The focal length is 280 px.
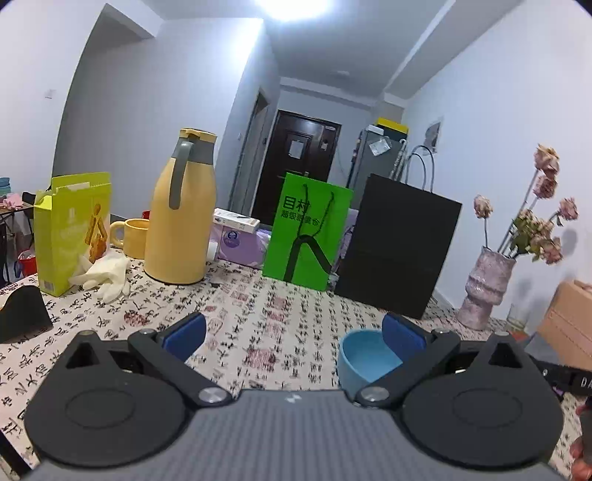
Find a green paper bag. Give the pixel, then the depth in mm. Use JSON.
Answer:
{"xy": [307, 231], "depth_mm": 695}

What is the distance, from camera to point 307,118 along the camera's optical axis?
471.0 centimetres

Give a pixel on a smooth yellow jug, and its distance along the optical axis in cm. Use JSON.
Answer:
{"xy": [181, 213], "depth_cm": 49.6}

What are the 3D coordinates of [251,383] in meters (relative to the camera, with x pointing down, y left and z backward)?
(0.182, 0.058, -0.332)

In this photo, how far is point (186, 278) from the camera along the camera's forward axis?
54.5 cm

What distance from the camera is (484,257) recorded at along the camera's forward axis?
67.9 centimetres

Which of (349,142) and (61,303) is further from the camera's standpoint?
(349,142)

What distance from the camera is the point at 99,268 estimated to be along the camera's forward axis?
16.61 inches

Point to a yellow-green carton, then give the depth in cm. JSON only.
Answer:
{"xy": [70, 231], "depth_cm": 36.1}

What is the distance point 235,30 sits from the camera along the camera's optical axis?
239.8 centimetres

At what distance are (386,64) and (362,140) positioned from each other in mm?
1146

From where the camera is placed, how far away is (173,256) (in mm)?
518

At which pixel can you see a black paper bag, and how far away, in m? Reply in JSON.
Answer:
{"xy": [398, 246], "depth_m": 0.664}

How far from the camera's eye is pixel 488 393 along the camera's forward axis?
0.161ft

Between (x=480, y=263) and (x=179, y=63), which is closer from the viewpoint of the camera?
(x=480, y=263)

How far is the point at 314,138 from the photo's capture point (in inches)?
188.67

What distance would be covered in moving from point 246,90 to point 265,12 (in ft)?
3.37

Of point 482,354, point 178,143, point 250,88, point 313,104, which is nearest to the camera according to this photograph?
point 482,354

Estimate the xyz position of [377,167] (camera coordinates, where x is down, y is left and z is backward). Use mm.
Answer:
(-939, -986, -3114)

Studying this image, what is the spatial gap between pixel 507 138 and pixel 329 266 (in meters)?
1.33

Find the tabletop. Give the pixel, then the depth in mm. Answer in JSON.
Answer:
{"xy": [259, 311], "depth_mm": 535}

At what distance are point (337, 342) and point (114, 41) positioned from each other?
4.39 metres
